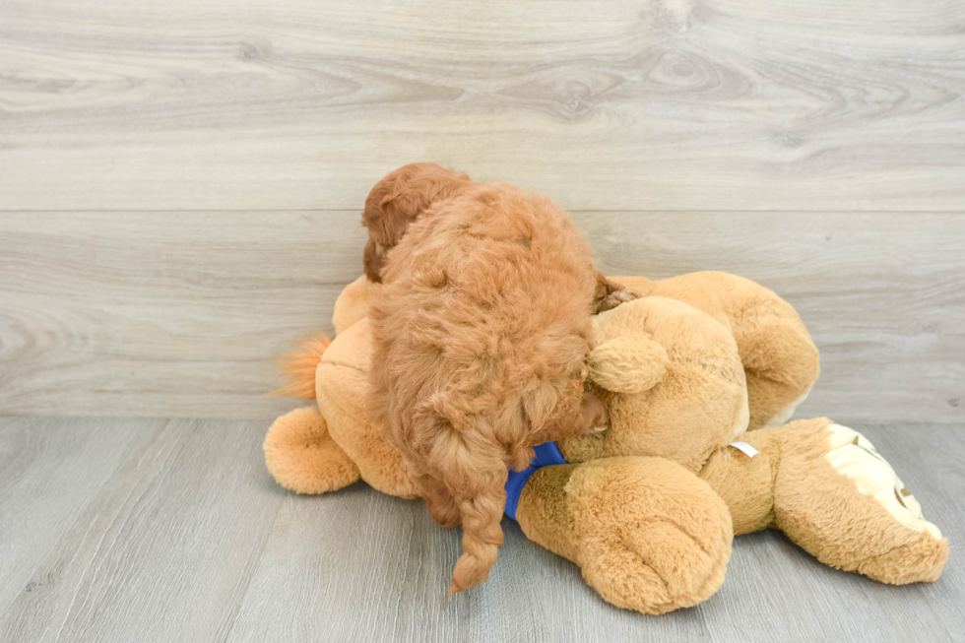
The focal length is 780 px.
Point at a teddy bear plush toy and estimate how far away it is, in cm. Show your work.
Position in the image: (654, 449)
Opposite edges: (285, 390), (910, 493)
Apparent span = √((910 - 285)² + (493 - 390)²) = 633 px
Physical span ≈ 52.3 cm
Distance = focal length × physical span / apparent span = 780 × 52.3 / 633 = 64.4 cm
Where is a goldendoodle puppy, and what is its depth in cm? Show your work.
Position in the image: (482, 352)
Opposite edges: (458, 591), (499, 183)
Apparent span = √((499 - 458)² + (591 - 183)²) = 410 px
Physical span ≈ 28.4 cm
Distance = focal length × physical span / apparent span = 780 × 28.4 / 410 = 54.0 cm
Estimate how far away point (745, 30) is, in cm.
73.9
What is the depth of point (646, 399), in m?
0.63
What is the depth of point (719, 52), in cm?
74.6
